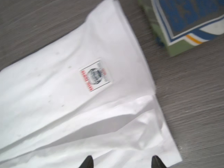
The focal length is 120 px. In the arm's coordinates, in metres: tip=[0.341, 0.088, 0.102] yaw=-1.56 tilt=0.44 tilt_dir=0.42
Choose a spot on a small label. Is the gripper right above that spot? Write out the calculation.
Small label: at (95, 75)
Where the gripper would land: (137, 125)
Error right in the picture ≈ -0.066 m
Error up in the picture ≈ 0.073 m
Picture right, in the arm's axes = (cos(yaw), sin(yaw)) = (cos(-1.56), sin(-1.56)) = (0.011, -1.000)
Picture up, in the arm's axes = (-sin(yaw), cos(yaw)) = (1.000, 0.011)
Move = error right × picture right + error up × picture up = -0.066 × (0.011, -1.000) + 0.073 × (1.000, 0.011) = (0.072, 0.067) m
Target = tip + move = (0.341, 0.088) + (0.072, 0.067) = (0.413, 0.155) m
Length of the move = √(0.072² + 0.067²) = 0.098 m
Lined up (within 0.02 m)? 0.098 ≥ 0.02, so no
